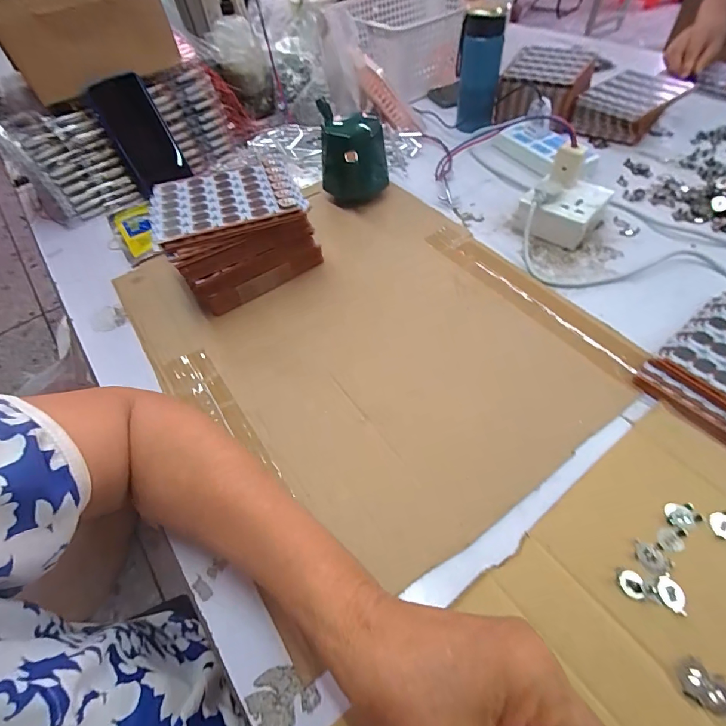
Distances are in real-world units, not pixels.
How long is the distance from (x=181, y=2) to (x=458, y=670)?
0.882 metres

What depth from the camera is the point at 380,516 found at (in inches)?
12.46

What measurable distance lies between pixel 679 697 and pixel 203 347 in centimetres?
47.6

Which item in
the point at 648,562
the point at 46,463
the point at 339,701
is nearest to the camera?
the point at 46,463

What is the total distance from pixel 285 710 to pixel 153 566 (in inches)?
38.64

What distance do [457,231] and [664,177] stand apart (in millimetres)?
329

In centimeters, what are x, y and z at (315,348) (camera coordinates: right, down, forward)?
(-5.2, -1.6, 43.2)

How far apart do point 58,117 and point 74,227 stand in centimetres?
14.8

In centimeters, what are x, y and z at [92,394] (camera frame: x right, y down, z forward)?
(-19.8, 2.3, 28.7)

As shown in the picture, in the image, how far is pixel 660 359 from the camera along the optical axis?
362mm

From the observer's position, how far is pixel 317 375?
411 mm

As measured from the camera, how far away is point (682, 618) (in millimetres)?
255

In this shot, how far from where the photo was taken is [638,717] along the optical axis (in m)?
0.227

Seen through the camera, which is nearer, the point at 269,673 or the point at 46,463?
the point at 46,463

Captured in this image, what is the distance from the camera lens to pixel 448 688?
0.156 m

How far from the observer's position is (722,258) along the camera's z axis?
0.465 m

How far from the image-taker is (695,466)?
0.315 meters

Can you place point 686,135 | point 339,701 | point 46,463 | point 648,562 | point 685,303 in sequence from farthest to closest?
point 686,135 → point 685,303 → point 648,562 → point 339,701 → point 46,463

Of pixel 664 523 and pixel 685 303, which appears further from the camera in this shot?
pixel 685 303

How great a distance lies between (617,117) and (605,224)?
0.236m

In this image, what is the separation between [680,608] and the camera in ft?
0.845

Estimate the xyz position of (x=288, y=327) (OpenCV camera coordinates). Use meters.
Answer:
(-0.086, -0.041, 0.455)

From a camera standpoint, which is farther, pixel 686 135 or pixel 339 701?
pixel 686 135
